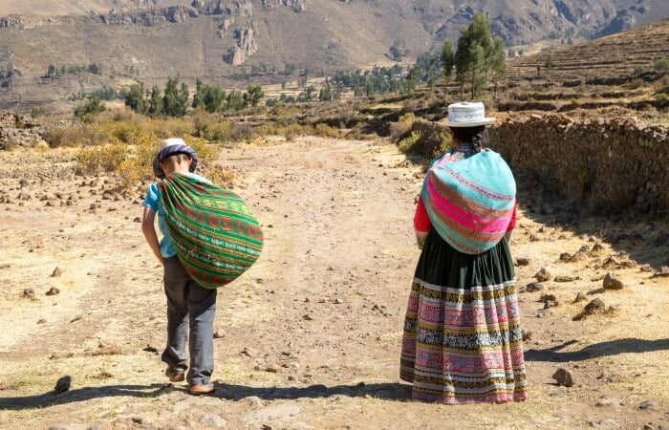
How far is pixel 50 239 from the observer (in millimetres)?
9859

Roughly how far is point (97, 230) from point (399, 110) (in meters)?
47.4

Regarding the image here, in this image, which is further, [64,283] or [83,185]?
[83,185]

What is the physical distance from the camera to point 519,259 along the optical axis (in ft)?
27.3

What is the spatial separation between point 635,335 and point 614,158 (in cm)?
553

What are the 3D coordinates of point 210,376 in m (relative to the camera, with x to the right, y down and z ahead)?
(-0.76, 0.99, 4.26)

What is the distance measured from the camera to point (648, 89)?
4100cm

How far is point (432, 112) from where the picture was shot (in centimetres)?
5106

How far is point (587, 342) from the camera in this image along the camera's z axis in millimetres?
5492

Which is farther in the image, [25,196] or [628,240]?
[25,196]

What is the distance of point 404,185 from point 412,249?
679cm

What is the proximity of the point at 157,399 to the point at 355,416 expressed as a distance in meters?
1.16

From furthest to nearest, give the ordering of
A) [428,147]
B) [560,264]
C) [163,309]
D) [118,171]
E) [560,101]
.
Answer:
[560,101] → [428,147] → [118,171] → [560,264] → [163,309]

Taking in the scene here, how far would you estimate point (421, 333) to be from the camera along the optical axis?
4094 mm

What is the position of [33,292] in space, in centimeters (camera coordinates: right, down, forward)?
(-312, 81, 718)

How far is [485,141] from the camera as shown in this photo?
163 inches

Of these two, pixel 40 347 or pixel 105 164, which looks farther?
pixel 105 164

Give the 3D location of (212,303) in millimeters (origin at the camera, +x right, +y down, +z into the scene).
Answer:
(-730, 529, 4141)

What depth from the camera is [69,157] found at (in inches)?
853

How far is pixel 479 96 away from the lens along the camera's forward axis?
55.8m

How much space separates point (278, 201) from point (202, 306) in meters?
9.96

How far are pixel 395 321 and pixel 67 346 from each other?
2830mm

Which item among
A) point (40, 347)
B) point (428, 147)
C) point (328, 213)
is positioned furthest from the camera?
point (428, 147)
